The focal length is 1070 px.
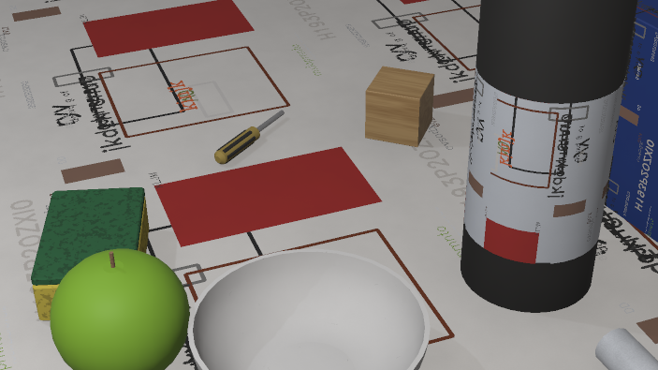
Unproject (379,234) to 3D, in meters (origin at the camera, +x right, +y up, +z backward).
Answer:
(0.036, -0.036, -0.768)

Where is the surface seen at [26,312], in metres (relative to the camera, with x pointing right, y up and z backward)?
(-0.199, -0.084, -0.699)

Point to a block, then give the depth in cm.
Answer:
[399,106], 85.0 cm

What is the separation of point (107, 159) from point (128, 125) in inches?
2.16

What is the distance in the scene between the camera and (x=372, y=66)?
38.70 inches

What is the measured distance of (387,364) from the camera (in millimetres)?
643

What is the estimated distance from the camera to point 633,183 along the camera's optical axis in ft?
2.497

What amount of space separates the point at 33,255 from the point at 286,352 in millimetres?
210

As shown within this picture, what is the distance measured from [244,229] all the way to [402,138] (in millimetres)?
167

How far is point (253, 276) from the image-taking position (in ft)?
2.212

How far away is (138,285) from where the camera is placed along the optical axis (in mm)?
608

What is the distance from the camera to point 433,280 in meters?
0.725

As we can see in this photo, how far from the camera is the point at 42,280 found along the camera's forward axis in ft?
2.201

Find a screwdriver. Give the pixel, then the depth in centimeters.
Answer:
(242,140), 85.5 centimeters

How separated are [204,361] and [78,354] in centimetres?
7.2

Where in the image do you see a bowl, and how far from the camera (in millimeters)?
[309, 333], 674 millimeters

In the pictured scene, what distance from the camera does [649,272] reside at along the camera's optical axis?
731 mm
